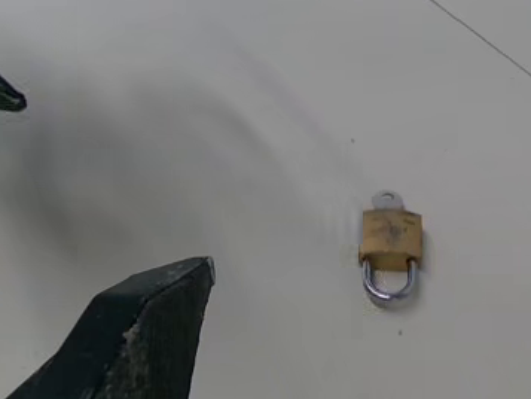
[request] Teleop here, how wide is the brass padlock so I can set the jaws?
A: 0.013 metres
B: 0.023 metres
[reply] B: 0.023 metres
